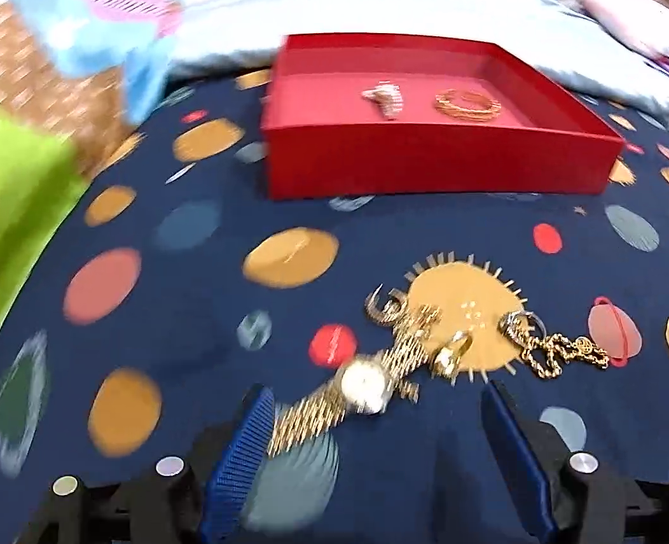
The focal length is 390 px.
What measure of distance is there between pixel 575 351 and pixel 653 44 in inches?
43.59

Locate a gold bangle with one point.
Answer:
[466, 103]

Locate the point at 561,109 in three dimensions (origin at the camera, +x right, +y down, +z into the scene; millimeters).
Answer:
(192, -143, 275)

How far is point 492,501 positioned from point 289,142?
0.19 meters

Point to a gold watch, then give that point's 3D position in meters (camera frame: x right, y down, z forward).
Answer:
(363, 387), at (0.010, 0.043, 0.142)

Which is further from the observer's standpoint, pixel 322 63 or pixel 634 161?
pixel 322 63

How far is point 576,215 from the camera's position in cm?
22.2

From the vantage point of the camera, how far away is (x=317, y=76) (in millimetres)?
378

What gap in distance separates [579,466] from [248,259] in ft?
0.57

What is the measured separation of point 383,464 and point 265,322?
0.08 metres

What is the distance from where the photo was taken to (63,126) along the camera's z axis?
0.25 meters

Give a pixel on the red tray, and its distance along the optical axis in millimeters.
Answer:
(438, 163), 217 millimeters

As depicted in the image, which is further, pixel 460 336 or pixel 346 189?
pixel 346 189

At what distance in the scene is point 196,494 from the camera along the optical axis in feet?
0.23

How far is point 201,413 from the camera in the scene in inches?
5.60

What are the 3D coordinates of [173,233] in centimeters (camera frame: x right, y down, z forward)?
(-9.5, -2.3, 21.6)

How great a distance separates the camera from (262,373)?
0.15m

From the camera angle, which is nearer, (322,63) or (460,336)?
(460,336)

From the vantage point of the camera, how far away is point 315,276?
0.19m

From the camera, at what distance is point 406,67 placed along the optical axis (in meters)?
0.39
